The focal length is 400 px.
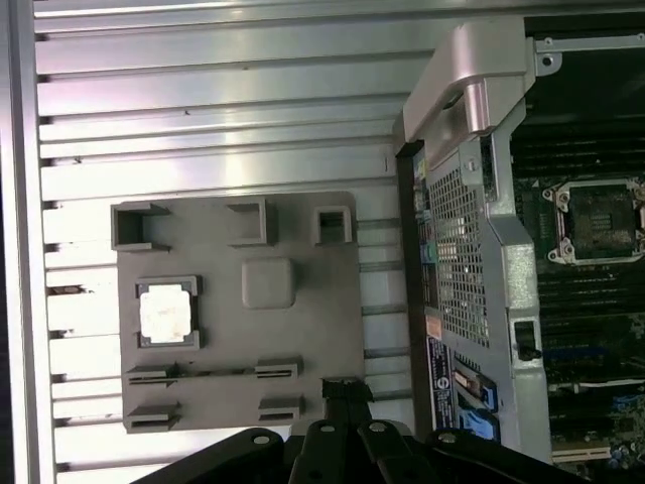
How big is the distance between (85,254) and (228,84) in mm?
207

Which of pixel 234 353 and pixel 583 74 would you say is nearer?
pixel 583 74

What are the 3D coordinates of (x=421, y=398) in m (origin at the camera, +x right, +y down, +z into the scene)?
(0.089, 0.134, 0.353)

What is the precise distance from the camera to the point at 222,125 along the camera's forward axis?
1.227 feet

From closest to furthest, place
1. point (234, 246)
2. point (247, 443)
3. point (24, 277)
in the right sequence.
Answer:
1. point (247, 443)
2. point (234, 246)
3. point (24, 277)

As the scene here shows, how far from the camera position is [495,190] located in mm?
220

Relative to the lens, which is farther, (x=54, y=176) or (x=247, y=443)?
(x=54, y=176)

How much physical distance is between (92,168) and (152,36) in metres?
0.138

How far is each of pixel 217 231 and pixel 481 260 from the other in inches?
9.02

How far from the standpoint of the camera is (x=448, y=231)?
0.282 meters

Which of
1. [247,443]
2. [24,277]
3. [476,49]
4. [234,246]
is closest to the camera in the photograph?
[247,443]

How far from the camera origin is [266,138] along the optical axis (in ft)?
1.227

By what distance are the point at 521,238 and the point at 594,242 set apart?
205 mm

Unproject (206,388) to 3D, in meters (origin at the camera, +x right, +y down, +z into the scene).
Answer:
(-0.103, 0.126, 0.357)

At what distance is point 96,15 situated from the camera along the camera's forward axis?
37.5 cm

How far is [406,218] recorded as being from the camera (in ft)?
1.163

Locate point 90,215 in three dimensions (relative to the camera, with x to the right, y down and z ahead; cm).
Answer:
(-21.3, -3.0, 36.6)

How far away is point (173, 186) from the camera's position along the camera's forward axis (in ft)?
1.211

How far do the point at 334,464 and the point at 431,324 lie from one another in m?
0.261

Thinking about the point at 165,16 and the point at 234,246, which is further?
the point at 165,16

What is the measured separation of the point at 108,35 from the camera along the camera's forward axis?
37.5 cm

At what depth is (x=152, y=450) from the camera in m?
0.360

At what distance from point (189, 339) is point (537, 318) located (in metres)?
0.270
